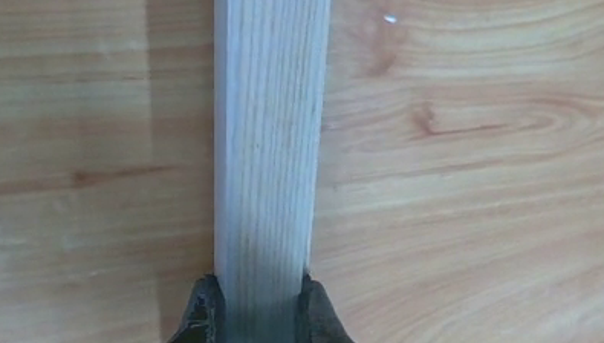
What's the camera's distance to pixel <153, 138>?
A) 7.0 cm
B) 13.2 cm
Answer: B)
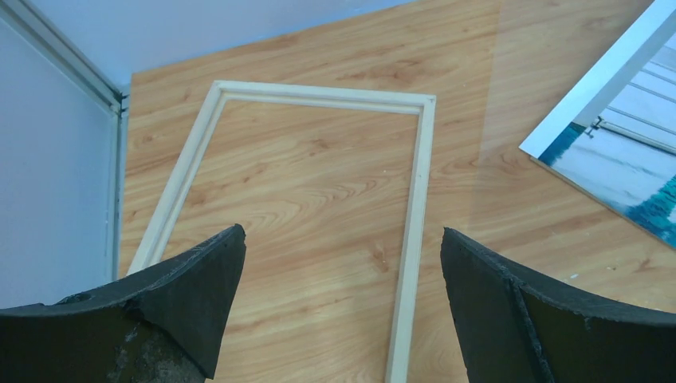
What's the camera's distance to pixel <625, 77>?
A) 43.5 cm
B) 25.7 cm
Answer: A)
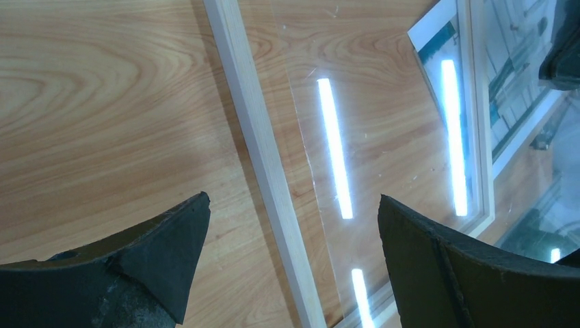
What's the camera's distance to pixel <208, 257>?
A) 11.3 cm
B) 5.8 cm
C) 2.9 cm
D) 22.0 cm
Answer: D)
